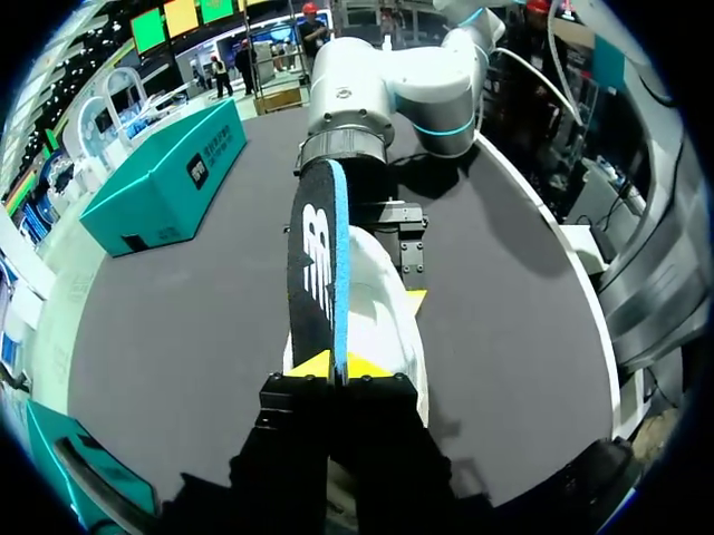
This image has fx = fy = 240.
the surface at x=194, y=392 compared to the surface at x=349, y=154, nearer: The surface at x=349, y=154.
distance from camera to the surface at x=238, y=275: 28.4cm.
measured depth of the surface at x=476, y=244: 28.3cm.
